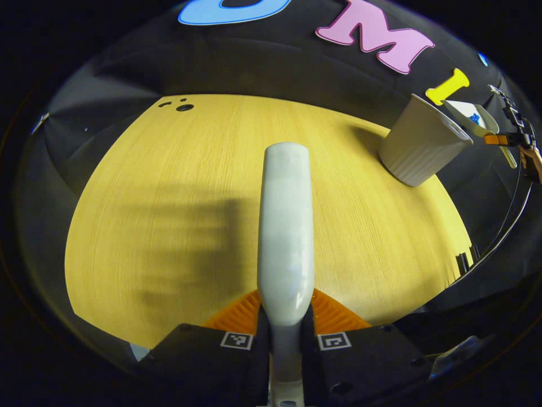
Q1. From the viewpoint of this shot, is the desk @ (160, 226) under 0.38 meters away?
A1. yep

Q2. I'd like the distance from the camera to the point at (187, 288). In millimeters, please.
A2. about 196 millimeters

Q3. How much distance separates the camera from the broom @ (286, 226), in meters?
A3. about 0.118 meters

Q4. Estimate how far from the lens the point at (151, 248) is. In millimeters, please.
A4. about 213 millimeters

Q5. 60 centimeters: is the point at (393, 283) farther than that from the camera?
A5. nope

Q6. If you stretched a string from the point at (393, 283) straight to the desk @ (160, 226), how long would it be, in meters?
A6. about 0.414 meters

